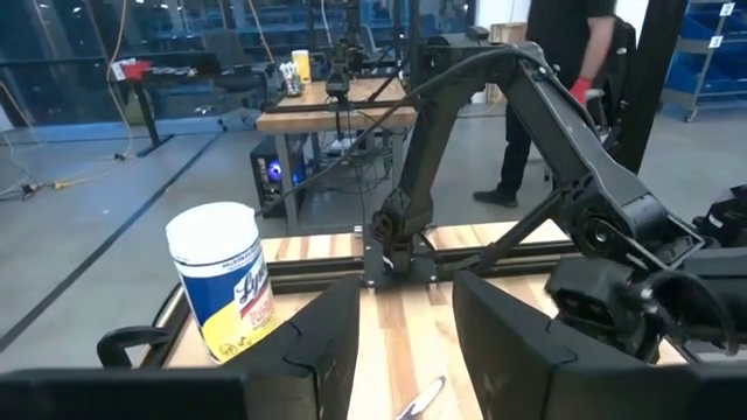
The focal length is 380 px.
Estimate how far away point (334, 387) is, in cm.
7.0
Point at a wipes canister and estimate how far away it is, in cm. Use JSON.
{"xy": [211, 232], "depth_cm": 44.9}
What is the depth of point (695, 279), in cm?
28.6
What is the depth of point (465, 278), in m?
0.100
